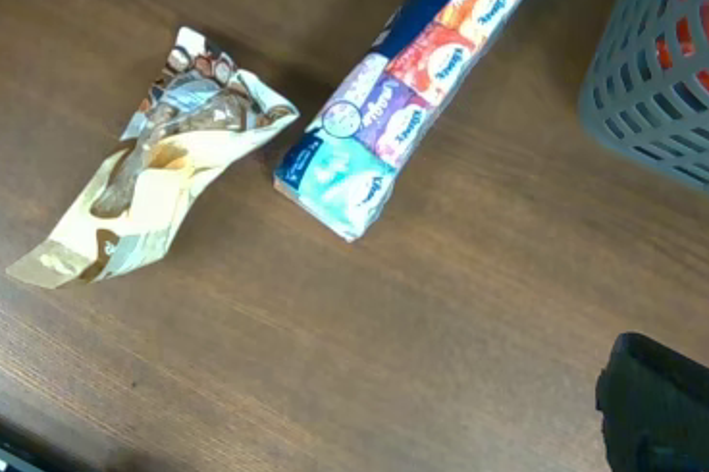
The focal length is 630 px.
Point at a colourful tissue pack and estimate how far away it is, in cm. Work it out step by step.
Pixel: (340, 168)
Opposite edges: (374, 43), (451, 94)
Apparent span = √((451 - 374)² + (94 - 43)²) = 92 px
Actual span ≈ 6.5 cm
Distance from the camera = focal length × actual span / apparent span = 630 × 6.5 / 92 = 44.5 cm
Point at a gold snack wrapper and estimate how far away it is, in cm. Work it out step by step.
Pixel: (212, 114)
Opposite edges: (90, 280), (240, 70)
Apparent span = √((240 - 90)² + (280 - 70)²) = 258 px
Actual span ≈ 17.5 cm
Distance from the camera = focal length × actual span / apparent span = 630 × 17.5 / 258 = 42.7 cm
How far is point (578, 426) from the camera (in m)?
0.45
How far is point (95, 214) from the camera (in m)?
0.43
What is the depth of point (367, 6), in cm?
51.3
